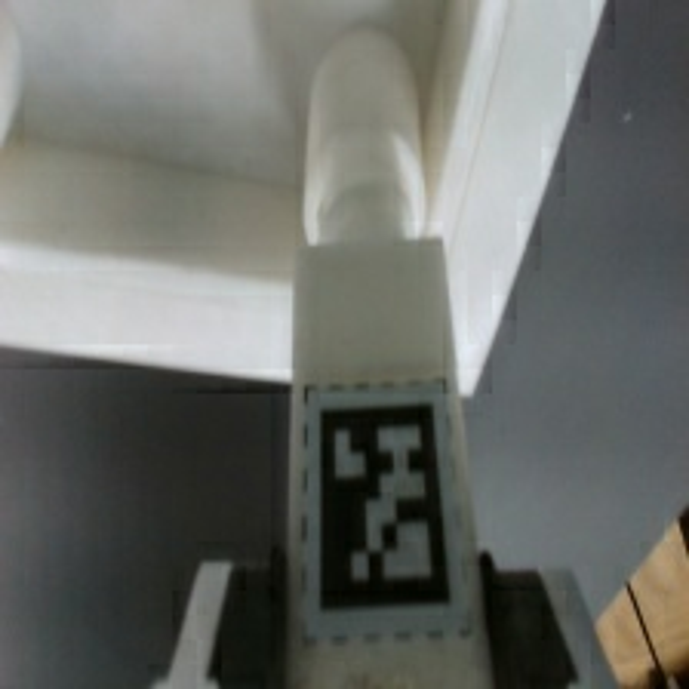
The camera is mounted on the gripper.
<question>distance from camera to the surface at (47,638)? No need to be exact.</question>
<answer>About 314 millimetres</answer>
<question>distance from camera to the surface at (118,63)? No need to be exact.</question>
<answer>About 142 millimetres</answer>
<question>distance from camera to the surface at (152,330)? No need to be exact.</question>
<answer>About 152 millimetres</answer>
